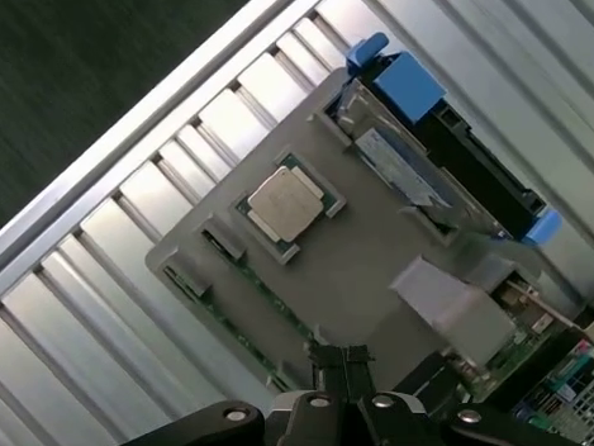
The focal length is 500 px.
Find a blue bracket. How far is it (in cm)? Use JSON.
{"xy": [407, 88], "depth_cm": 21.6}
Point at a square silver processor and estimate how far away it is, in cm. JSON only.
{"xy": [286, 207], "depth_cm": 35.0}
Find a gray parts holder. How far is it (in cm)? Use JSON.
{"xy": [356, 271], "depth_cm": 36.3}
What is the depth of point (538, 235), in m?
0.21
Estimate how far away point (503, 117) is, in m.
0.38
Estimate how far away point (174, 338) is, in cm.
36.8
